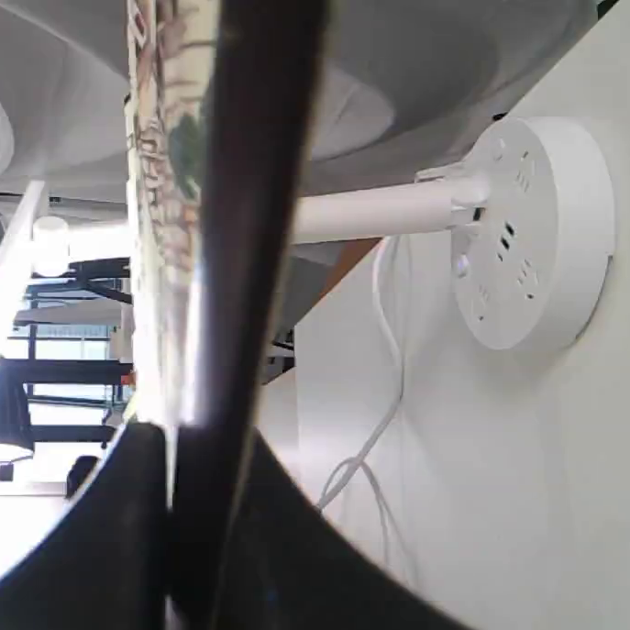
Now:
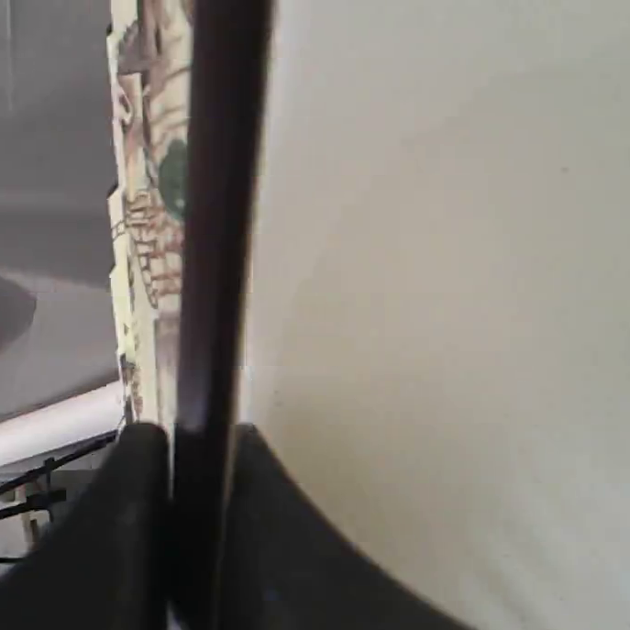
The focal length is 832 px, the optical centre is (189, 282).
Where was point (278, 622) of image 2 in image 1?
on the gripper
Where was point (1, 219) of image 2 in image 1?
out of view
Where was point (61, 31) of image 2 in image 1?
out of view
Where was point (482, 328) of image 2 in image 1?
out of view
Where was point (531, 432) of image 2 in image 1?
out of view
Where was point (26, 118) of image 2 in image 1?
out of view
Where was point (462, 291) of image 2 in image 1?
out of view
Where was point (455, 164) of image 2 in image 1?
out of view
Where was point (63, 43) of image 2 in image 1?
out of view
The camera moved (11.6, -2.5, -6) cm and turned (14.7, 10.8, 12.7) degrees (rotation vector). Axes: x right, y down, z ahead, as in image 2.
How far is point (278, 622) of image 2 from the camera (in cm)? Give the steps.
Match in image 1: it moves with the camera, so can't triangulate
Depth by eye: about 7.2 cm
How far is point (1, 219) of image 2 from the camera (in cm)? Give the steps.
Match in image 1: out of view, so can't triangulate
Depth by eye: about 179.8 cm
